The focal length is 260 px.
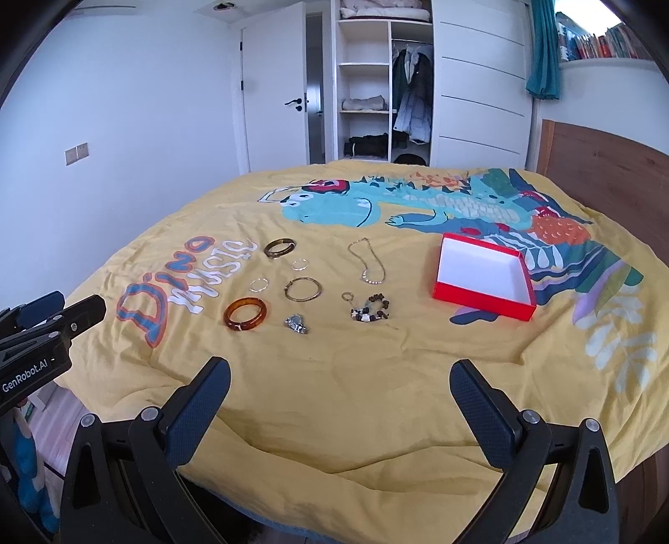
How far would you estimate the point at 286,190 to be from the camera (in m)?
0.999

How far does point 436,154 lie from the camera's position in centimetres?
151.1

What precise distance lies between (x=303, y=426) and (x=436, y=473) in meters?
0.161

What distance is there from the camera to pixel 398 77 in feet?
4.357

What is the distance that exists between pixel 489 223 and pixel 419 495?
0.763m

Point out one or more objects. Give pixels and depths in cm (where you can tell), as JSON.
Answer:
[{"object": "chain necklace", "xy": [368, 262]}, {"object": "amber bangle", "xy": [246, 314]}, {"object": "open red box", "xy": [483, 275], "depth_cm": 50.1}, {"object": "beaded bracelet", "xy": [371, 309]}]

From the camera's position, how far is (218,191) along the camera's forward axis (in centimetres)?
112.9

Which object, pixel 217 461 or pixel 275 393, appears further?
pixel 275 393

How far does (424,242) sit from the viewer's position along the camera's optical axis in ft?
1.990

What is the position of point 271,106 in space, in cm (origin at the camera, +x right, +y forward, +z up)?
(-60.6, 182.2, 157.3)

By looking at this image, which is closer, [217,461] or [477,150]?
[217,461]

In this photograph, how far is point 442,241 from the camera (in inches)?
21.46

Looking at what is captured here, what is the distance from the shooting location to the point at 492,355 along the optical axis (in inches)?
13.33

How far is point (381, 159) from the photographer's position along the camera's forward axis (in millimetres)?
1723

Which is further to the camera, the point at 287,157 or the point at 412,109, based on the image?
the point at 287,157

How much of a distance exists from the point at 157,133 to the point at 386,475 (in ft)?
7.219

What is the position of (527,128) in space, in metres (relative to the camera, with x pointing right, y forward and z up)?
(1.329, 1.212, 1.117)

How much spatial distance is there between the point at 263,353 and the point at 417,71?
190.3 centimetres
